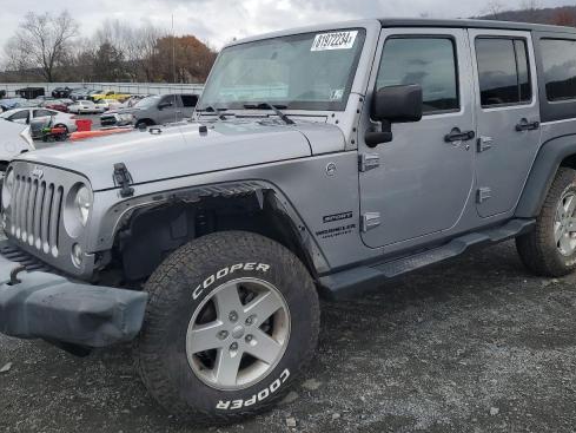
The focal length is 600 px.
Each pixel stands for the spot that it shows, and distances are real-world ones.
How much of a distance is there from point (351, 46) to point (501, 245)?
3.24 m

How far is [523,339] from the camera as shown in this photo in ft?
12.3

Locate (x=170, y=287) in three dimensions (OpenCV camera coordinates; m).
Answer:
(-0.52, 0.31, 2.63)

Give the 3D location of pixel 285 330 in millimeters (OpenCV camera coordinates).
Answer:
(-11, 575, 3012)

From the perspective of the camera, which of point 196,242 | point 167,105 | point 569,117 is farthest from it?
point 167,105

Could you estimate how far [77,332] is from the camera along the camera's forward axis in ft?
7.96

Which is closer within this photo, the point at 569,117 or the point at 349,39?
the point at 349,39

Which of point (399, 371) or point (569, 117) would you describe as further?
point (569, 117)

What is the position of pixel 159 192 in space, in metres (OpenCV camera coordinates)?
(-0.57, -0.11, 2.68)

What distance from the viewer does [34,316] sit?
2.49 metres

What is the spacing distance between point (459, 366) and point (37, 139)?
66.8 feet

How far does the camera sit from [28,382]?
346cm

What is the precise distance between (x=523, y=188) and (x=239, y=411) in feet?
9.27

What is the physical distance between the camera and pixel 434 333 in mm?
3899

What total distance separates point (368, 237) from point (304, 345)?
0.77 m

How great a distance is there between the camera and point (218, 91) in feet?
14.2

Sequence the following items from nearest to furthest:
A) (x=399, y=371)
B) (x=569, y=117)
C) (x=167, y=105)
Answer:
1. (x=399, y=371)
2. (x=569, y=117)
3. (x=167, y=105)

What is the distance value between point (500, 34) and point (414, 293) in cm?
203

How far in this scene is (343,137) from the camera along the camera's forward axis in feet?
10.7

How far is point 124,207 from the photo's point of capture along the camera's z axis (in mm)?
2613

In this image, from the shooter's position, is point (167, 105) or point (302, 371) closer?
point (302, 371)

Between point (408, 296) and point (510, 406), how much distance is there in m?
1.64

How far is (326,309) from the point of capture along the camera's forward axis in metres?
4.38
